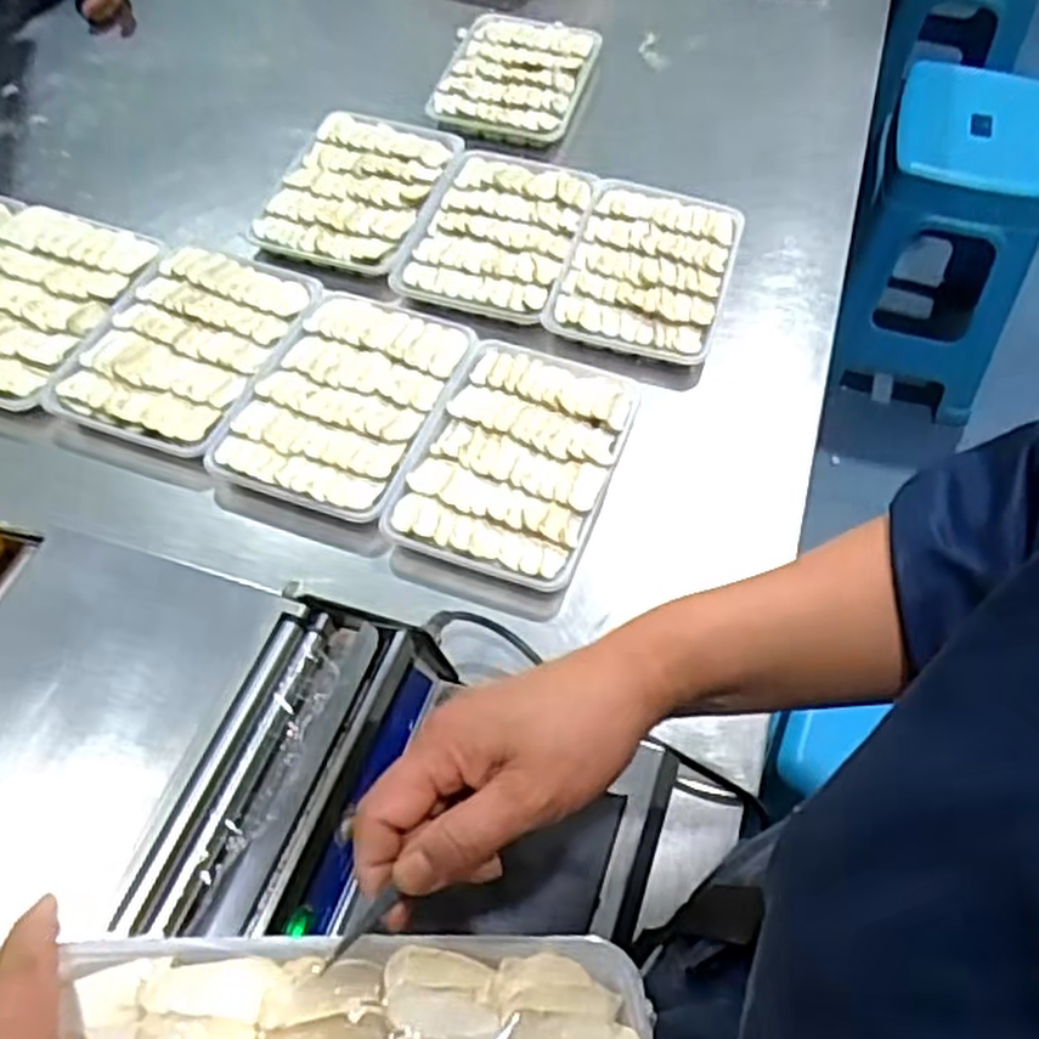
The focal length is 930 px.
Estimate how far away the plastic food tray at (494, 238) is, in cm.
92.9
